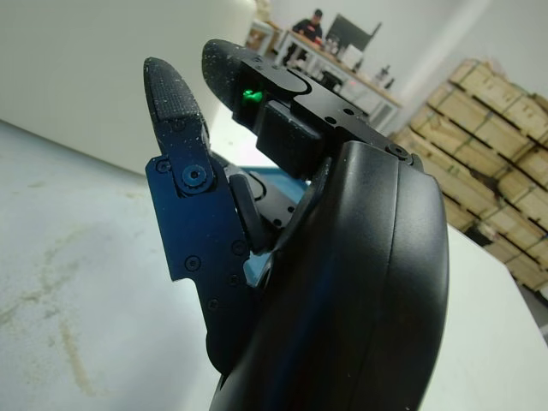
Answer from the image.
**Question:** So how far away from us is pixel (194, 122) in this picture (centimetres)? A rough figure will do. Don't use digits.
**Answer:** eight centimetres

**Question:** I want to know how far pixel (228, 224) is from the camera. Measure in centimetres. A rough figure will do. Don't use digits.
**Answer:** seven centimetres

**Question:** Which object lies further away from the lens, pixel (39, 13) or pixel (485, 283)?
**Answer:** pixel (485, 283)

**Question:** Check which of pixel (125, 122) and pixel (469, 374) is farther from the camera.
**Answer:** pixel (469, 374)

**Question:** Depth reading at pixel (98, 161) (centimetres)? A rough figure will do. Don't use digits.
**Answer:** twenty-three centimetres

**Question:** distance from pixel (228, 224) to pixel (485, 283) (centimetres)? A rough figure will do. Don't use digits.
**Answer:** fifty-four centimetres

